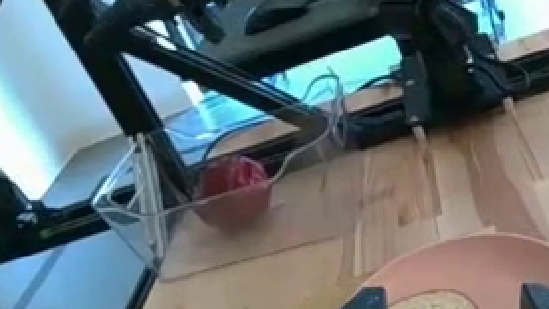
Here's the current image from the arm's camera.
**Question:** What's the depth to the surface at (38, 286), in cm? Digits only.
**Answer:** 285.0

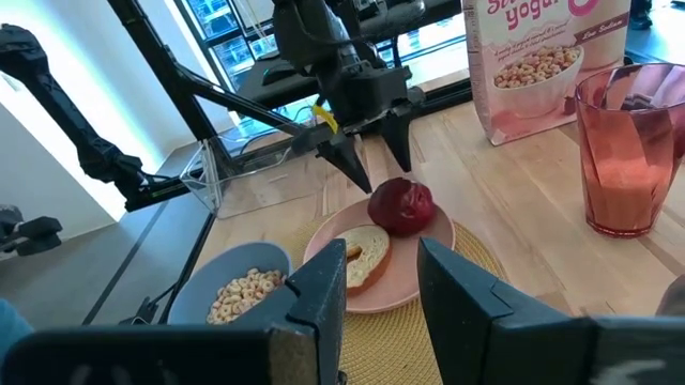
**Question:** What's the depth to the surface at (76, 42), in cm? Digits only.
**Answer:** 297.4

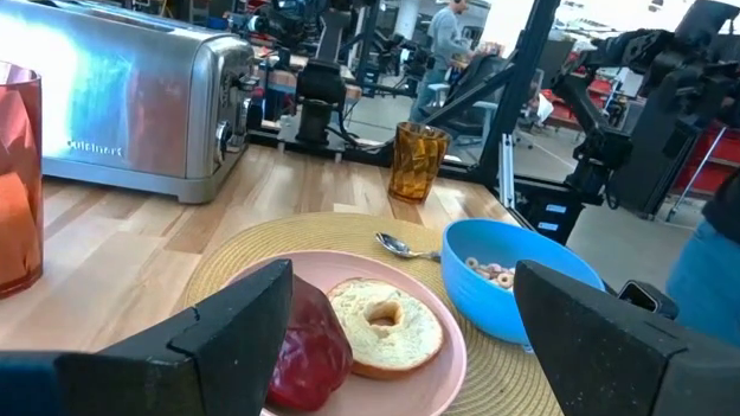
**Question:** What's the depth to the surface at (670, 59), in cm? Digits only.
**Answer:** 62.1

